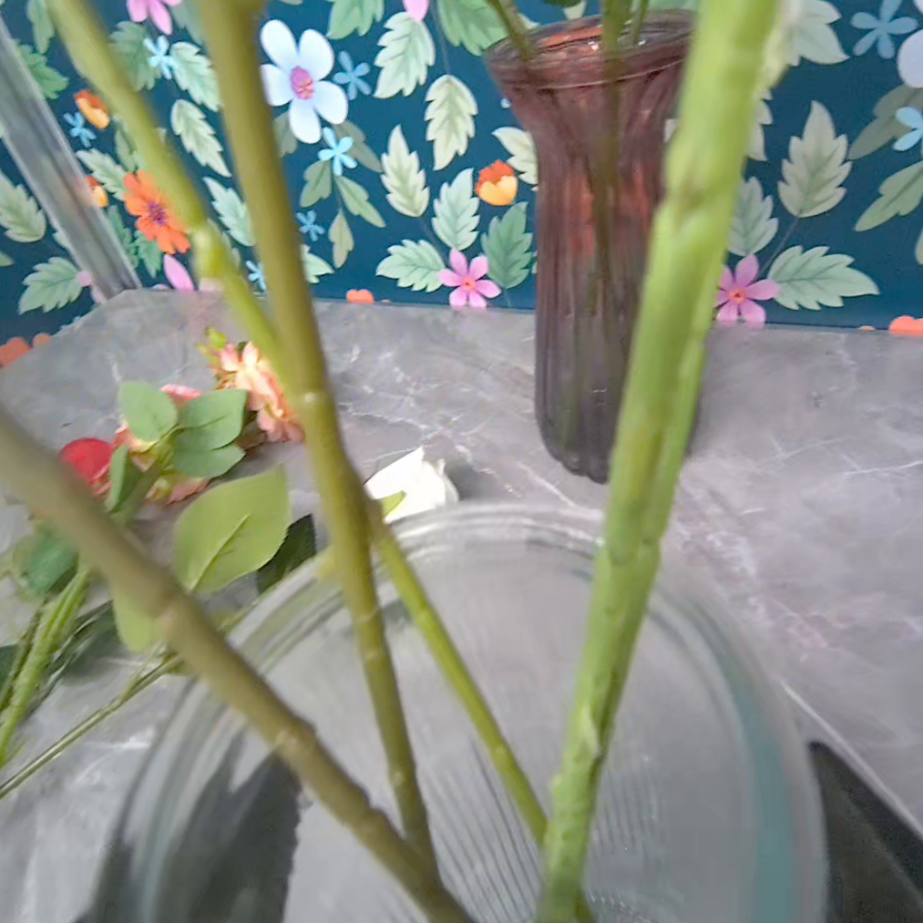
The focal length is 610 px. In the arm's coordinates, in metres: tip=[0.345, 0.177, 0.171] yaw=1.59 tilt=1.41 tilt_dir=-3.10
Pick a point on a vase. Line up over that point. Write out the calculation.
Vase: at (594, 107)
Spot straight below the gripper: (527, 774)
Error right in the picture ≈ 0.034 m
Error up in the picture ≈ 0.229 m
Picture right, in the arm's axes = (cos(yaw), sin(yaw)) = (cos(1.59), sin(1.59)) = (-0.019, 1.000)
Picture up, in the arm's axes = (-sin(yaw), cos(yaw)) = (-1.000, -0.019)
Move = error right × picture right + error up × picture up = 0.034 × (-0.019, 1.000) + 0.229 × (-1.000, -0.019) = (-0.230, 0.030) m
Goal = tip + move = (0.345, 0.177) + (-0.230, 0.030) = (0.115, 0.207) m
Distance to move = √((-0.230)² + 0.030²) = 0.232 m
Already lined up (within 0.02 m)? 0.232 ≥ 0.02, so no
